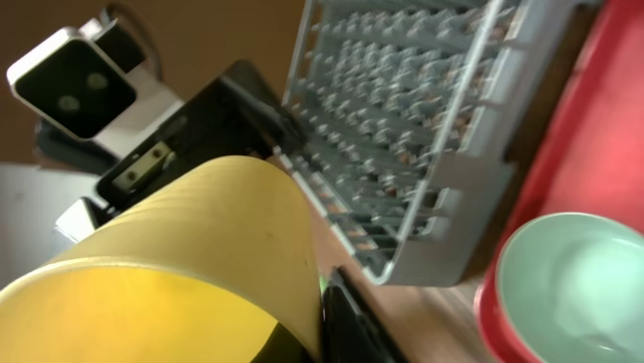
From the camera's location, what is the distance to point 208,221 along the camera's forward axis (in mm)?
77

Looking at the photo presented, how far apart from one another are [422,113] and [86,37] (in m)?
0.383

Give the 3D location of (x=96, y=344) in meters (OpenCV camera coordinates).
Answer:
(-0.064, 0.047, 0.093)

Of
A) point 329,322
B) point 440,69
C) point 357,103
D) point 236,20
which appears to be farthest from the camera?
point 236,20

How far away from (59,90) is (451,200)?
317 millimetres

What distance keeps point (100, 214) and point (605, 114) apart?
1.228 ft

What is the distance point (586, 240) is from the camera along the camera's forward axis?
26.1 cm

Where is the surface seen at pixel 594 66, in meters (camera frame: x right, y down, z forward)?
(0.229, -0.095, 0.268)

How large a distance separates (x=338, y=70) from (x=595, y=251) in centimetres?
49.3

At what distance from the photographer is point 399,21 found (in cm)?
49.7

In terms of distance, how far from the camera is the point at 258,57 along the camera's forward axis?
680 mm

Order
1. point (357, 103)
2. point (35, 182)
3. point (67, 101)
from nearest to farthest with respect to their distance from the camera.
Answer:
point (67, 101)
point (357, 103)
point (35, 182)

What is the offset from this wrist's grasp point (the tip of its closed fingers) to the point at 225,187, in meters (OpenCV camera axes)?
(-0.028, -0.033, 0.005)

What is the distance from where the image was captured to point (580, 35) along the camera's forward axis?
286 mm

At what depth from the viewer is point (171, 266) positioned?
0.057 m

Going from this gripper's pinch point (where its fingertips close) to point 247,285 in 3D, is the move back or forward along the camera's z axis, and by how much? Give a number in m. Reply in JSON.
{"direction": "back", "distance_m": 0.030}

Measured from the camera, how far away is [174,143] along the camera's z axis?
0.194 meters

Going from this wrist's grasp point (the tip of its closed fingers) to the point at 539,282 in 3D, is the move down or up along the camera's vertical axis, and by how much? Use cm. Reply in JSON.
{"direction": "down", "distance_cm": 5.4}

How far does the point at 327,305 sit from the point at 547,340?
277 mm

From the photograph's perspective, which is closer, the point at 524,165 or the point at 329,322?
the point at 329,322

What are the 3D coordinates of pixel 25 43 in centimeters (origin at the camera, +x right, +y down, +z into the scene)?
(-50.3, -23.4, 55.6)

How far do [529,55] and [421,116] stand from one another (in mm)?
175

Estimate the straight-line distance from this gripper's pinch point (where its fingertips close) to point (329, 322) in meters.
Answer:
0.024

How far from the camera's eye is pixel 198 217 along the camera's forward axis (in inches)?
3.05

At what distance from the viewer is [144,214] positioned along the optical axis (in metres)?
0.078

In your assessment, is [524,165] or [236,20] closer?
[524,165]

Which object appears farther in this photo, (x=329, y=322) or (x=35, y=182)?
(x=35, y=182)
